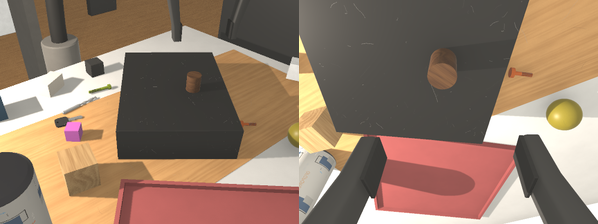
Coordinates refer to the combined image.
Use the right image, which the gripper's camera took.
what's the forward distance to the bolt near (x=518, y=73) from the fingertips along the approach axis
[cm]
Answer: 13.9 cm
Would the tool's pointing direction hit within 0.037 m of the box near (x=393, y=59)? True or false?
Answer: false
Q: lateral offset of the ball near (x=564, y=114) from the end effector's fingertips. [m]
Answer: right 0.138 m
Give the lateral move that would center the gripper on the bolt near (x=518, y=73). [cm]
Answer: right 8.0 cm
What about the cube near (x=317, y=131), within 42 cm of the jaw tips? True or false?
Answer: true
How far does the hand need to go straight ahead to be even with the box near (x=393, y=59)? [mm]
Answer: 92 mm
